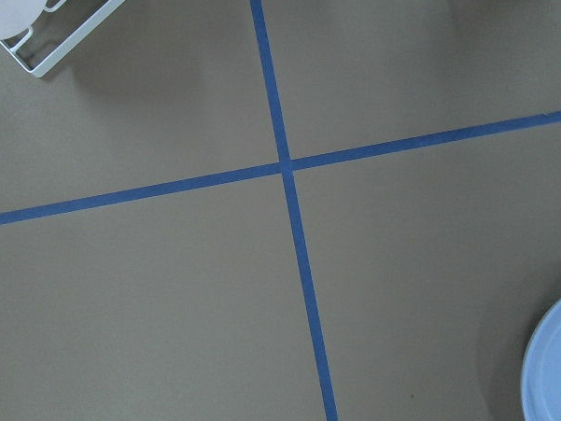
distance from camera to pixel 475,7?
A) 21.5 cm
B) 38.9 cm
B) 38.9 cm
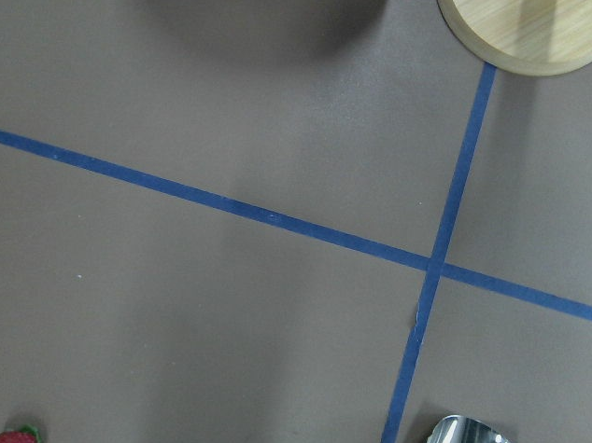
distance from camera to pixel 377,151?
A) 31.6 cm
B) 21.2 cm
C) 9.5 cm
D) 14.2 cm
A) 31.6 cm
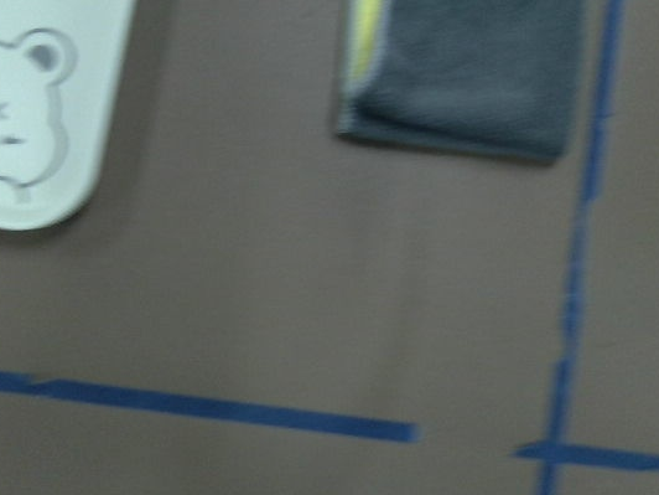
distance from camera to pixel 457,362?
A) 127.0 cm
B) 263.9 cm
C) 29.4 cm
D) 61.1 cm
C) 29.4 cm
